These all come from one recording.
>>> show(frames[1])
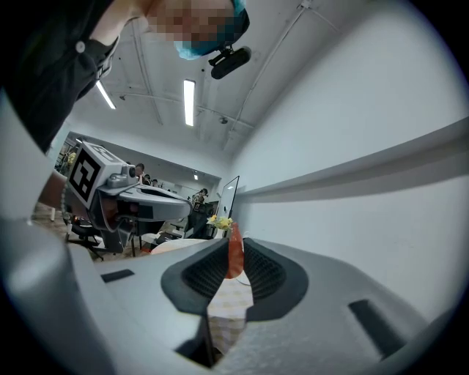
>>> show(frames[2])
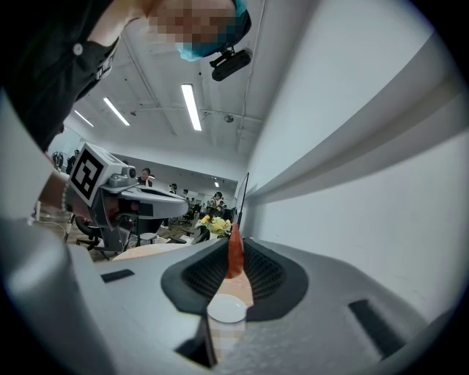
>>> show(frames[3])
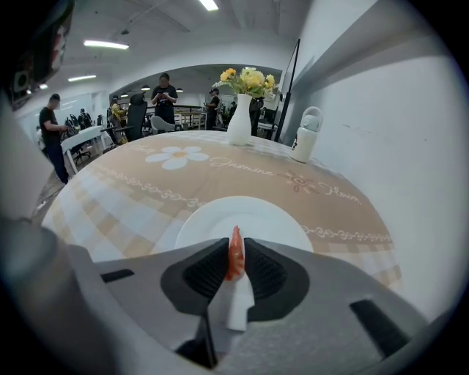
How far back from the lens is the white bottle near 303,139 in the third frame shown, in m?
I'd say 0.36m.
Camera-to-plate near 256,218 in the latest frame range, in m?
Somewhere near 0.15m.
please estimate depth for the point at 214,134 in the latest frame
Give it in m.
That's 0.59m.
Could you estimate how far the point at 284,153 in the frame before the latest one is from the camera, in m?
Somewhere near 0.81m.
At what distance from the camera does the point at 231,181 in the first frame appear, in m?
Somewhere near 2.14m.
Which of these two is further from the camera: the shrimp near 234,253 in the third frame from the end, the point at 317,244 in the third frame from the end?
Looks like the point at 317,244 in the third frame from the end.
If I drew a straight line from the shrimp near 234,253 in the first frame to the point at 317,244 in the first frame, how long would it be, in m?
~0.83m
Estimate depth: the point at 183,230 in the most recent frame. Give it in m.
Roughly 0.11m from the viewpoint.
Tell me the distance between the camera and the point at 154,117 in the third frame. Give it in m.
The point at 154,117 in the third frame sits about 1.28m away.
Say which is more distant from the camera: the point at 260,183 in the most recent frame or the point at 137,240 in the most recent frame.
It's the point at 260,183 in the most recent frame.
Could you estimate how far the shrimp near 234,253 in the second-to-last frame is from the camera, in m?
Maybe 0.10m.
